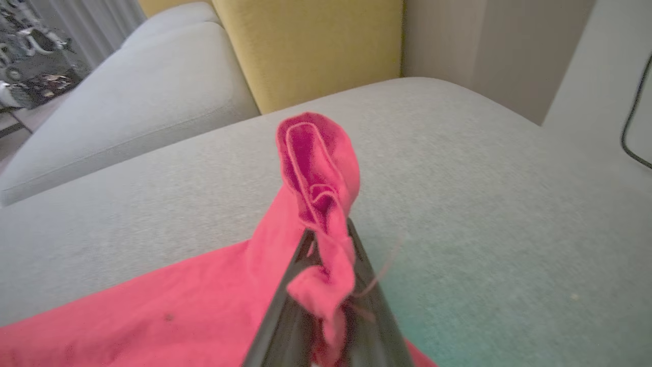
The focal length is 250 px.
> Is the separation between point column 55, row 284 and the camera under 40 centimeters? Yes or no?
Yes.
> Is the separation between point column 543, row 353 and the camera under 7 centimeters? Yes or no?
No.
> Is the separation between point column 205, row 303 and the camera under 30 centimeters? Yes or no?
Yes.
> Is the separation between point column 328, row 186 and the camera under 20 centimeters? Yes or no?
Yes.
